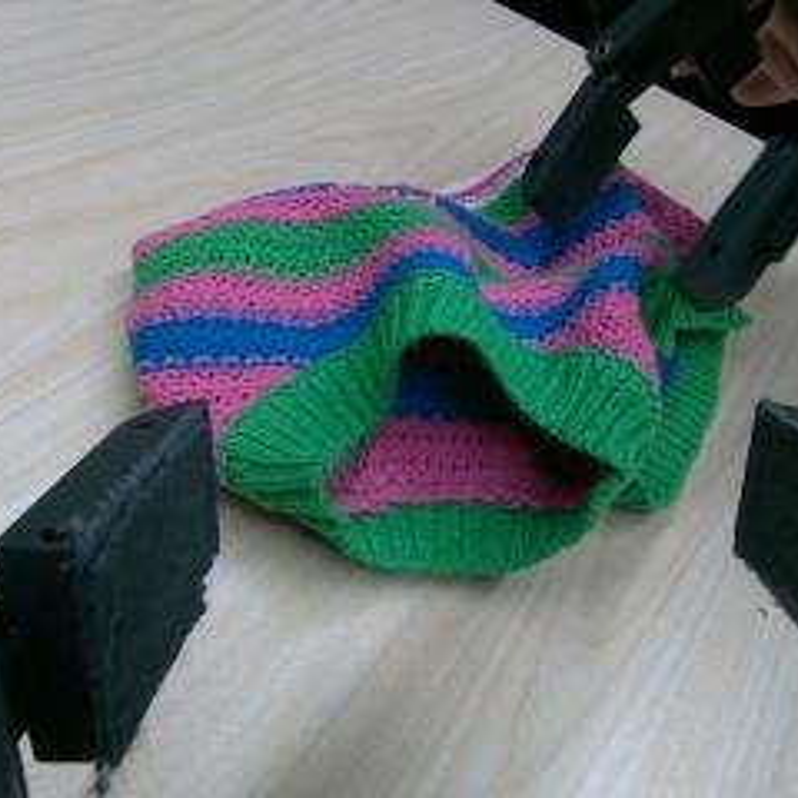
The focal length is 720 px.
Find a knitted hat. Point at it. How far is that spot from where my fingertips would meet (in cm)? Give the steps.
Where the fingertips would meet: pixel (477, 447), depth ~ 11.4 cm
Knitted hat: pixel (447, 357), depth ~ 18.8 cm
Ahead = object depth - fingertip depth = 18.8 - 11.4 = 7.4 cm
Right of the fingertips ~ -0.2 cm
Down from the fingertips ~ -1.8 cm
Total distance = sqrt(ahead**2 + right**2 + down**2) = sqrt(7.4**2 + (-0.2)**2 + (-1.8)**2) = 7.6 cm
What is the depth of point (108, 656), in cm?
6.9
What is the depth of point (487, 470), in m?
0.183
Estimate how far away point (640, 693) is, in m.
0.168
